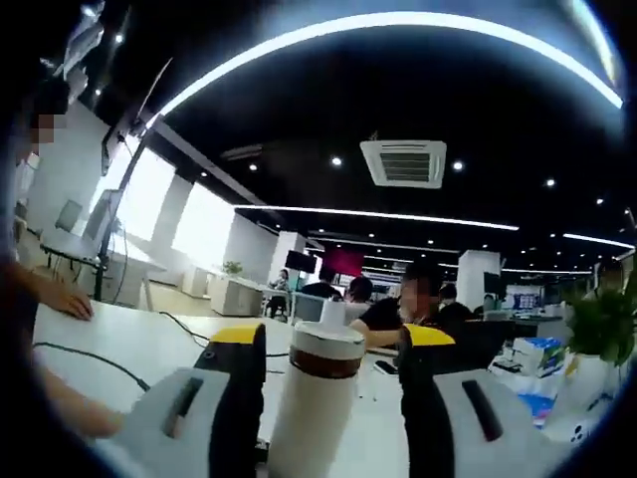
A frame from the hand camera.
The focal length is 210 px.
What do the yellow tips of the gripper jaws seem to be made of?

Plastic or rubber

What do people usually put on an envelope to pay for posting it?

A postage stamp

Give an estimate of the distance between the ceiling air vent near (403, 162) and point (208, 251). In m, please.

4.94

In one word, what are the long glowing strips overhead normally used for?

Lighting

Nearer to camera: point (261, 243), or the ceiling air vent near (403, 162)?

ceiling air vent near (403, 162)

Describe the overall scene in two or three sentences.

This is a wide-angle view of an open-plan office with a dark ceiling, bright strip lights and several people around the desks. In the foreground, two gripper jaws with yellow tips are on either side of a pale cylindrical object with a brown band, above a white surface.

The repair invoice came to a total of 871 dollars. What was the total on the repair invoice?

871 dollars

